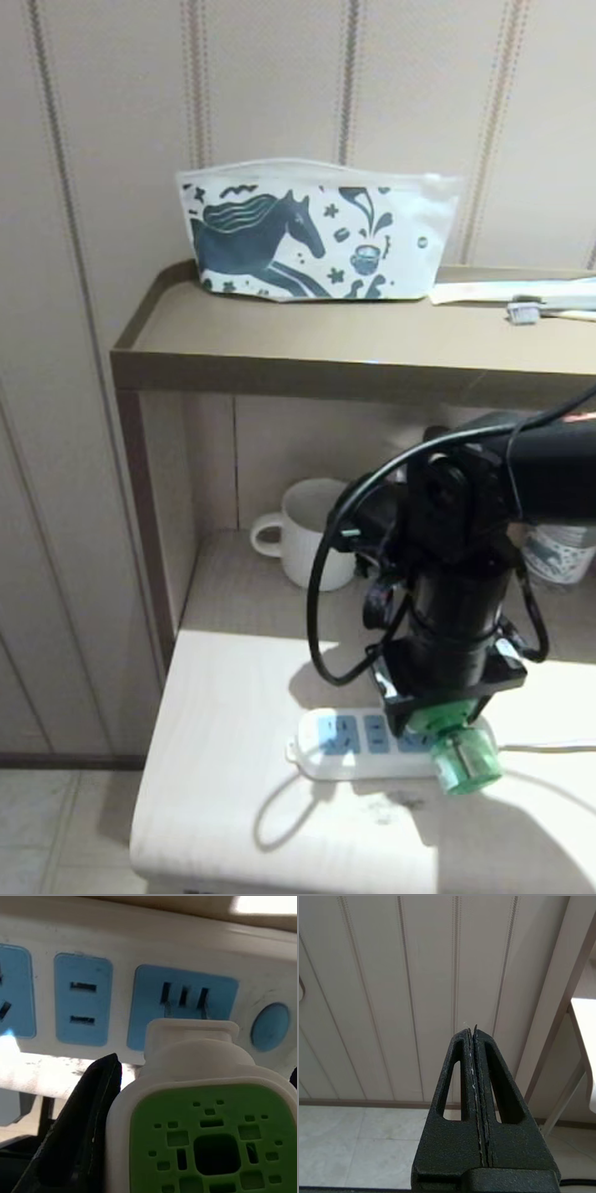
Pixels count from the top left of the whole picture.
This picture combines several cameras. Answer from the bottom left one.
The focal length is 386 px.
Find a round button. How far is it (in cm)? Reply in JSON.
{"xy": [270, 1027], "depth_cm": 14.2}
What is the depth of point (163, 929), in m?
0.13
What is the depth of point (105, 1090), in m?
0.11
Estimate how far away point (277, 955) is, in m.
0.13
